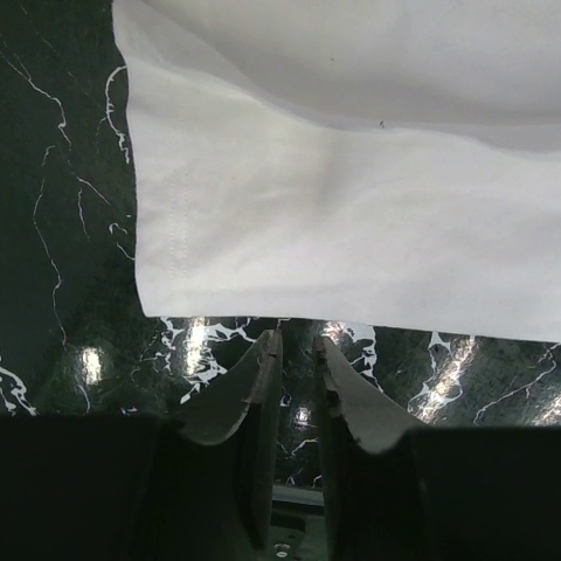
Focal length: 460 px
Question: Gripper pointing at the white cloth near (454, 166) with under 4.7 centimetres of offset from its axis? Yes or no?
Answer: No

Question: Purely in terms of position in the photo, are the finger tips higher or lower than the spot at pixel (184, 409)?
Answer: Higher

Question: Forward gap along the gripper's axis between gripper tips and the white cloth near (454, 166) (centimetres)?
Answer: Approximately 6.8 centimetres

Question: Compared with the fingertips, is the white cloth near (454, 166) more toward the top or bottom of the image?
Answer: Top

